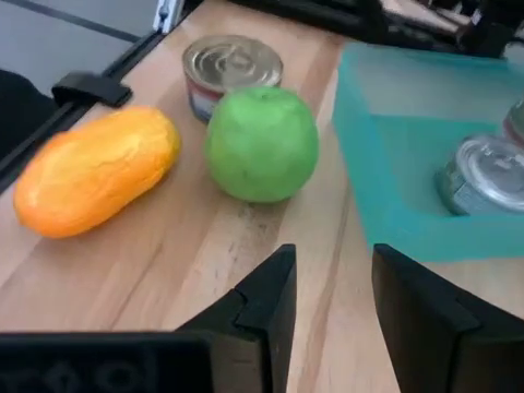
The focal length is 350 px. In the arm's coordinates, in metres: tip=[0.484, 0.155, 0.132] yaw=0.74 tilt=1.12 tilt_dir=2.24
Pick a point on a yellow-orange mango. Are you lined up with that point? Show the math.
Yellow-orange mango: pixel (95, 169)
Spot straight below the gripper: (285, 377)
Offset right in the image ≈ -0.122 m
Offset up in the image ≈ 0.089 m
Image right, in the arm's axes = (cos(yaw), sin(yaw)) = (cos(0.74), sin(0.74)) = (0.738, 0.674)
Image up, in the arm's axes = (-sin(yaw), cos(yaw)) = (-0.674, 0.738)
Move = offset right · image right + offset up · image up = -0.122 · (0.738, 0.674) + 0.089 · (-0.674, 0.738) = (-0.150, -0.017) m
New position = tip + move = (0.484, 0.155) + (-0.150, -0.017) = (0.334, 0.138) m
Distance to move = √((-0.150)² + (-0.017)²) = 0.151 m
Lined up (within 0.02 m)? 0.151 ≥ 0.02, so no
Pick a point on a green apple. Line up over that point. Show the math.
Green apple: pixel (264, 142)
Spot straight below the gripper: (285, 377)
Offset right in the image ≈ -0.026 m
Offset up in the image ≈ 0.117 m
Image right, in the arm's axes = (cos(yaw), sin(yaw)) = (cos(0.74), sin(0.74)) = (0.738, 0.674)
Image up, in the arm's axes = (-sin(yaw), cos(yaw)) = (-0.674, 0.738)
Move = offset right · image right + offset up · image up = -0.026 · (0.738, 0.674) + 0.117 · (-0.674, 0.738) = (-0.098, 0.069) m
New position = tip + move = (0.484, 0.155) + (-0.098, 0.069) = (0.386, 0.224) m
Distance to move = √((-0.098)² + 0.069²) = 0.120 m
Lined up before moving (within 0.02 m)? 0.120 ≥ 0.02, so no
